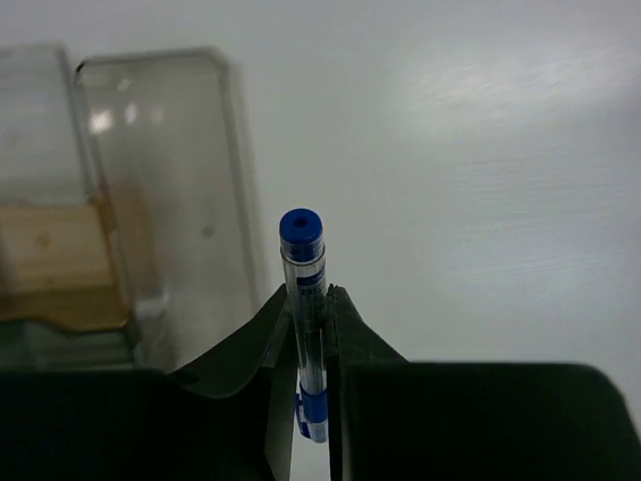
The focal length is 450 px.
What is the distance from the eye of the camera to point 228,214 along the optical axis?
313 millimetres

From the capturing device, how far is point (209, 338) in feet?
1.13

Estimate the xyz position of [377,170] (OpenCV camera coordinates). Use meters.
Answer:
(0.039, -0.048, 0.305)

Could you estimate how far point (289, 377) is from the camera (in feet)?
0.33

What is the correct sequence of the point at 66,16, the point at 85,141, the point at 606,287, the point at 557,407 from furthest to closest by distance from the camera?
the point at 606,287
the point at 66,16
the point at 85,141
the point at 557,407

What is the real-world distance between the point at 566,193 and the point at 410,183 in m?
0.11

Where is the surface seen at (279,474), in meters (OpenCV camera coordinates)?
(-0.008, 0.044, 0.083)

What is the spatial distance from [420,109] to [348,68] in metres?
0.05

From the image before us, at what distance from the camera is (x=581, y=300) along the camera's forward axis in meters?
0.34

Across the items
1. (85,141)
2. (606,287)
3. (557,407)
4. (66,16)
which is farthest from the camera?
(606,287)

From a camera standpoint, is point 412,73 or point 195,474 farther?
point 412,73

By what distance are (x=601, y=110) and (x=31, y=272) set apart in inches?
16.44

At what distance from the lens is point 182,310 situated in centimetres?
33.5

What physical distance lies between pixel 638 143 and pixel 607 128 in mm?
25

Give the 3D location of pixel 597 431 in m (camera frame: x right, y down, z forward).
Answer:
(0.019, 0.013, 0.030)

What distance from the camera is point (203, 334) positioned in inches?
13.49

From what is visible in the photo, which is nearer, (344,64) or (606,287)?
(344,64)

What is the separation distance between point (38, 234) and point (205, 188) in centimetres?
12.7

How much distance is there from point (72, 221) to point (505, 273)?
31.6 centimetres

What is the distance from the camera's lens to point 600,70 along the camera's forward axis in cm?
28.3

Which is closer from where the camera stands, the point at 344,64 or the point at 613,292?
the point at 344,64

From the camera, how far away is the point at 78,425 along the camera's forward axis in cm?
3.1

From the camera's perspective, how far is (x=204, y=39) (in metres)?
0.28
